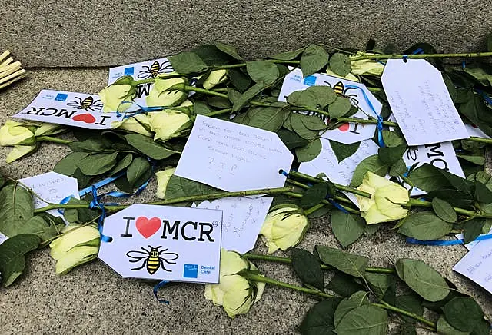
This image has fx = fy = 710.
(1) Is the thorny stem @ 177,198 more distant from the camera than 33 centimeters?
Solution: yes
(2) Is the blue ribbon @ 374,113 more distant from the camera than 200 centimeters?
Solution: no
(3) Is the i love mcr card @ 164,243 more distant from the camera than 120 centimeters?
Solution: no
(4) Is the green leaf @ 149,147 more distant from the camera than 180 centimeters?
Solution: no
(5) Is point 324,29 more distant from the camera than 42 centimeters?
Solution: yes
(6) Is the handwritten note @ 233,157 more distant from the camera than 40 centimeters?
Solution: yes
